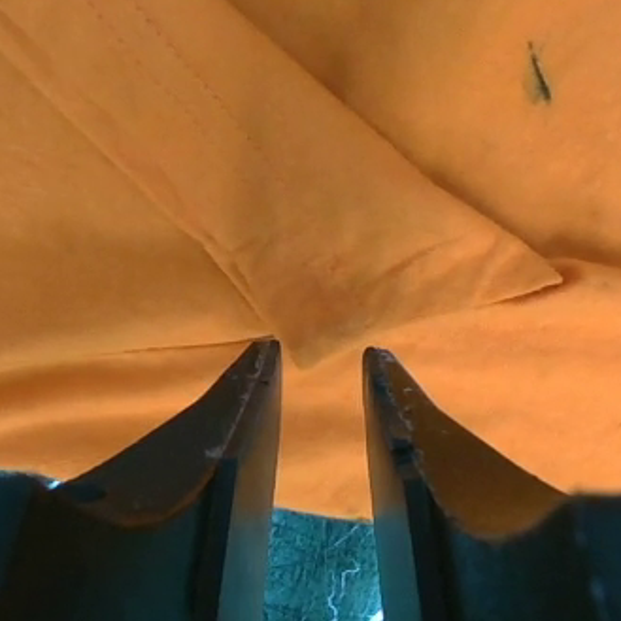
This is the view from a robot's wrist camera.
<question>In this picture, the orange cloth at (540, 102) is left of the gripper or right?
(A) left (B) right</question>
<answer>(B) right</answer>
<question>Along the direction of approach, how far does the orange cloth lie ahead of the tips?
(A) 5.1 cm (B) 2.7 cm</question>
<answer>(A) 5.1 cm</answer>
